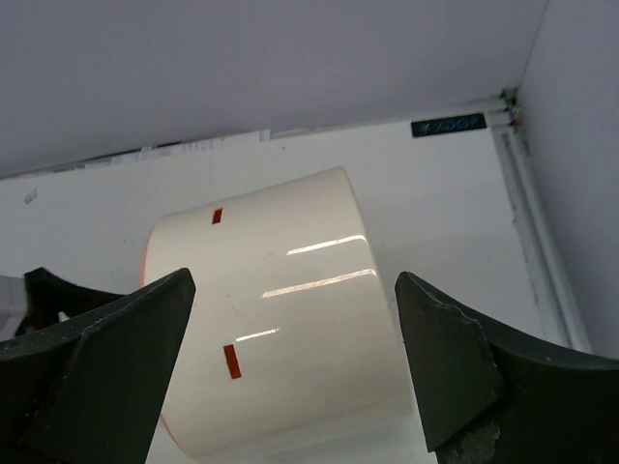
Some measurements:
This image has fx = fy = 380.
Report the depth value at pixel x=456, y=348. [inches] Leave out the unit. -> 3.6
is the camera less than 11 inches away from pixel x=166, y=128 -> No.
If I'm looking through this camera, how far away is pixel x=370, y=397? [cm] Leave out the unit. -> 25.0
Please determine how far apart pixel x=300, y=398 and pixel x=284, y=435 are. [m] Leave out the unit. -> 0.039
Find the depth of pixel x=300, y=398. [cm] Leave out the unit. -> 24.7
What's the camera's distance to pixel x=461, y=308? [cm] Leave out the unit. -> 10.6
